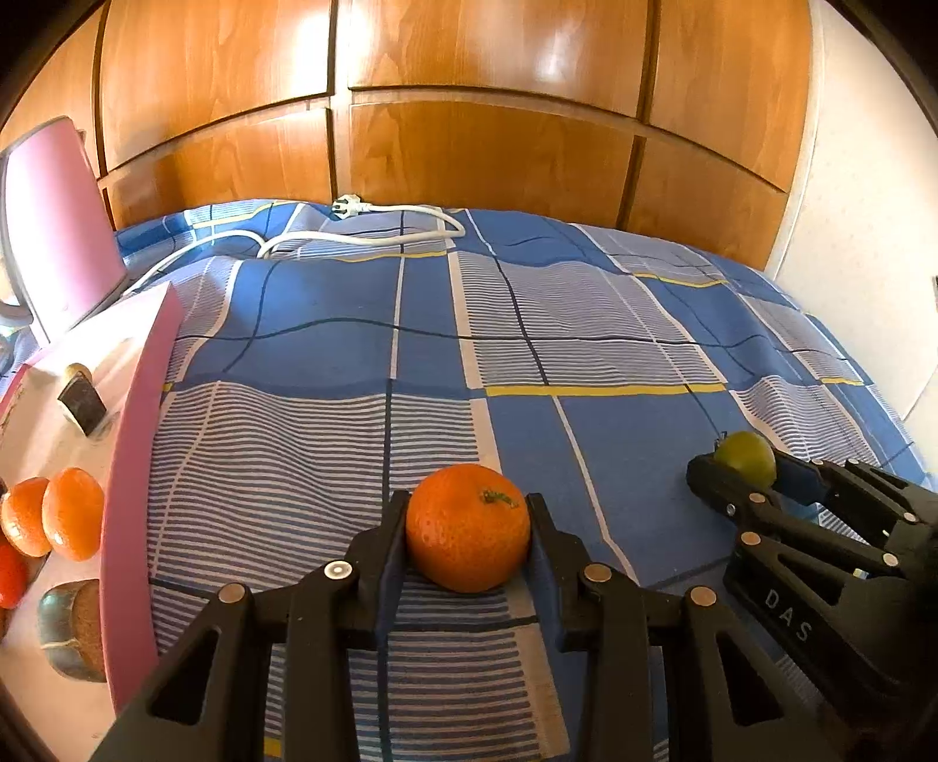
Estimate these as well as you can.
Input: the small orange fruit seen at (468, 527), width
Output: 3.5 centimeters
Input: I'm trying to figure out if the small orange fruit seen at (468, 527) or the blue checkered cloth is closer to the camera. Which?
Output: the small orange fruit
